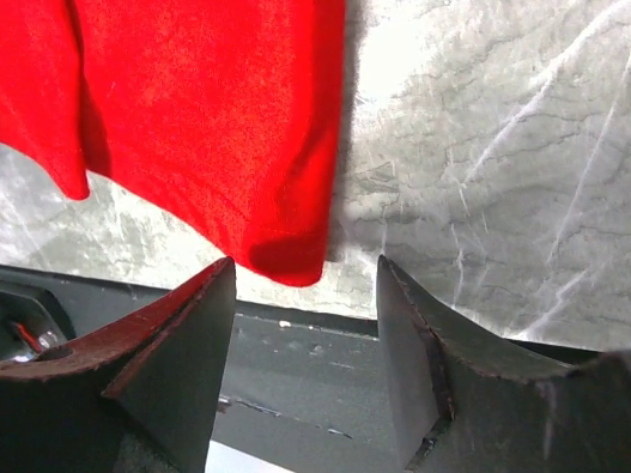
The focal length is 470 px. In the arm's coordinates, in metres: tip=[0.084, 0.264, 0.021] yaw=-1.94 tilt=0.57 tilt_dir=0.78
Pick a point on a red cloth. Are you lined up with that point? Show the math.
Red cloth: pixel (164, 61)
Where the gripper would land: (318, 257)
Gap right in the image: about -0.053 m
Gap up in the image: about 0.056 m
Image right, in the arm's axes = (cos(yaw), sin(yaw)) = (cos(-1.94), sin(-1.94)) = (-0.361, -0.933)
Image up, in the arm's axes = (-sin(yaw), cos(yaw)) = (0.933, -0.361)
Move = gap right * image right + gap up * image up = -0.053 * (-0.361, -0.933) + 0.056 * (0.933, -0.361) = (0.071, 0.029) m
New position = tip + move = (0.084, 0.264) + (0.071, 0.029) = (0.155, 0.293) m
Length of the move = sqrt(0.071^2 + 0.029^2) = 0.077 m
Lined up (within 0.02 m)? 0.077 >= 0.02, so no
